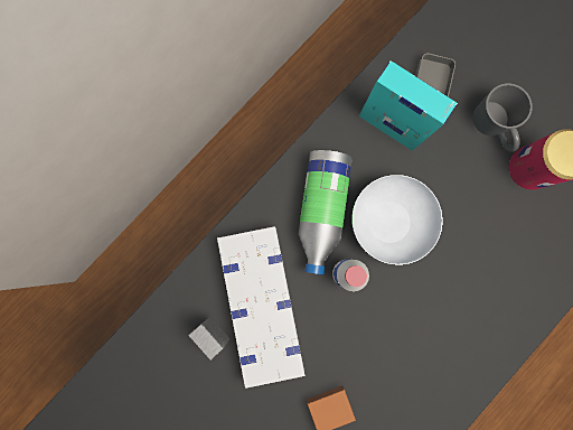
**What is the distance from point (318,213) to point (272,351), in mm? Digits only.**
220

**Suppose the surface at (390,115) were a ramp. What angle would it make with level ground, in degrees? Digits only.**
90

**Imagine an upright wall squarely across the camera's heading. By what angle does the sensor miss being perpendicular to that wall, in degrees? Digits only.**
5

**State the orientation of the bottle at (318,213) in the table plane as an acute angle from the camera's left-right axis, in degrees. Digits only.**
81

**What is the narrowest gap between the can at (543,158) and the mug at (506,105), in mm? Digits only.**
9

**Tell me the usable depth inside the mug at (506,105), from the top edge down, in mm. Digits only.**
62

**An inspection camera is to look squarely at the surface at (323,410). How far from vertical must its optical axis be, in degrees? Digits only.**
0

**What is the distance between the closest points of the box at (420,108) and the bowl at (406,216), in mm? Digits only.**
58

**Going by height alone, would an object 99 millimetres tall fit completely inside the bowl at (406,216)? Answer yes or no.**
No

